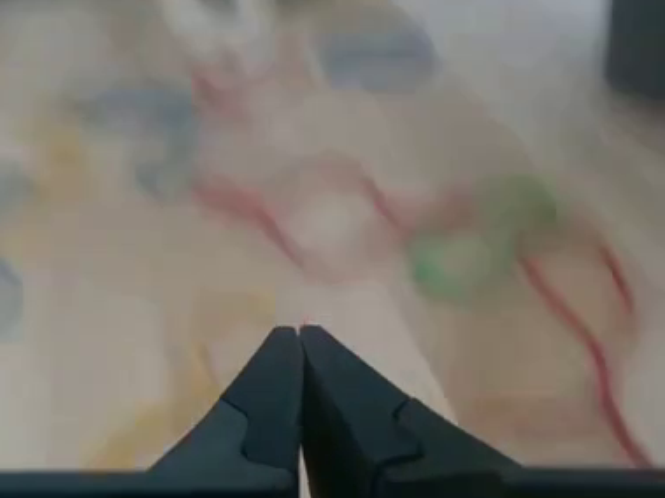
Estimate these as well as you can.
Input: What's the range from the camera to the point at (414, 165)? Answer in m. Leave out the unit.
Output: 0.281
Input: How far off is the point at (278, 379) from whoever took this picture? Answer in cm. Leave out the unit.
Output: 7.9
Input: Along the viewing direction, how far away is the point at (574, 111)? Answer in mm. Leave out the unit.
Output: 302
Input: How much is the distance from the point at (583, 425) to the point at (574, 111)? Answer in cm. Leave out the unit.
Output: 17.0
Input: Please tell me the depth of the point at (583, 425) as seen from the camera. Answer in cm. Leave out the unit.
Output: 19.3
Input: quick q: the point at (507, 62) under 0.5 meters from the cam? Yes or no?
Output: Yes
